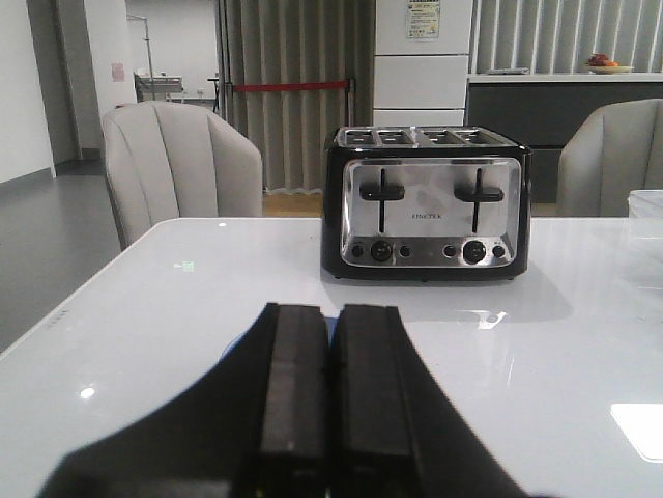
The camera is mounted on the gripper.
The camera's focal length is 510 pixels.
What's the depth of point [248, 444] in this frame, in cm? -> 6.9
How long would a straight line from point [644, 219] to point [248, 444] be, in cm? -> 85.9
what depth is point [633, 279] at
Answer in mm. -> 655
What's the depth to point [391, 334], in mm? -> 103
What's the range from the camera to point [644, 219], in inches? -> 30.6
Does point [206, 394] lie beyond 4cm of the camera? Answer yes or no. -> yes
